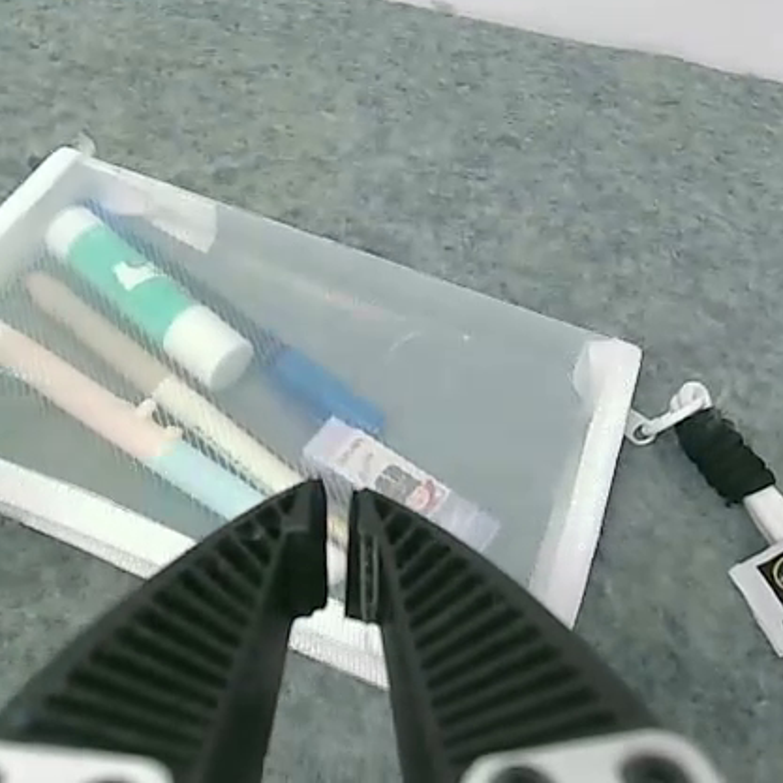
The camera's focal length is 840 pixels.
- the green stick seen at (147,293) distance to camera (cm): 29.0
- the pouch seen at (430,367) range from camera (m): 0.290
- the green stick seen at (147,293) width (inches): 0.8
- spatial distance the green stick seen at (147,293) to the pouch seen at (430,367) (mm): 100
